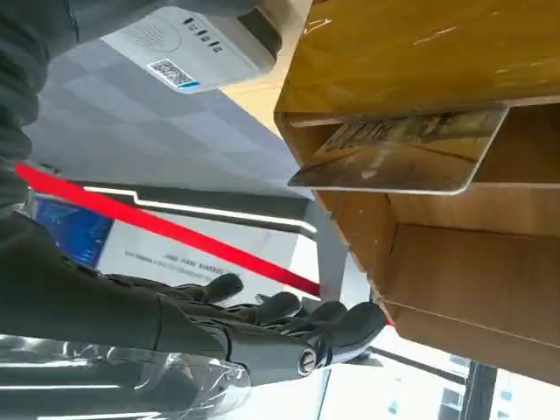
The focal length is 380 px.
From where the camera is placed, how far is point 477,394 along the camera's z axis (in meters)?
2.90

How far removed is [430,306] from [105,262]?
5.34m

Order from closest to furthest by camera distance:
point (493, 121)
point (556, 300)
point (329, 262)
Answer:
1. point (493, 121)
2. point (556, 300)
3. point (329, 262)

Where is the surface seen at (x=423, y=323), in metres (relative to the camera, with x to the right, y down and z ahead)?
(0.090, 0.071, 0.235)

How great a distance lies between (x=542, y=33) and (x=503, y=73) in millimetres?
13

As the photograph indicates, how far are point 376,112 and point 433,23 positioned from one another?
3.4 cm

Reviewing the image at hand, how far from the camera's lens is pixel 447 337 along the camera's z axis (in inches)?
8.78

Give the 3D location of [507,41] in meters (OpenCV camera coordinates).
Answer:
(0.064, -0.048, 0.106)

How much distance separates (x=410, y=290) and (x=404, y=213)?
4.8 cm

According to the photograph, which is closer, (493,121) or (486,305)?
(493,121)

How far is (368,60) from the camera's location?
0.447 feet

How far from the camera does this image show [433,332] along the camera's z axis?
0.23 metres

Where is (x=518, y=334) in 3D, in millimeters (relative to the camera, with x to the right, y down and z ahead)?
(116, 61, 180)

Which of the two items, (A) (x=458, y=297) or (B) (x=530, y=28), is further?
(A) (x=458, y=297)

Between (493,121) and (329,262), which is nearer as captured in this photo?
(493,121)

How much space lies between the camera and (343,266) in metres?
1.28

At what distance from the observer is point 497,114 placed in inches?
4.01

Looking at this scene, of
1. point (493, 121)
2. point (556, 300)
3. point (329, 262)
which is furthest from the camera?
point (329, 262)

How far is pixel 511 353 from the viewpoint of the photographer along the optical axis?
0.20 meters

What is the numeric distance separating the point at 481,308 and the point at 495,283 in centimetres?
1.5

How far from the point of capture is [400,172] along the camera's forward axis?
99 millimetres

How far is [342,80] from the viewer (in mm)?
142

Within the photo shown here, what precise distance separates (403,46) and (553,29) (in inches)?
1.69
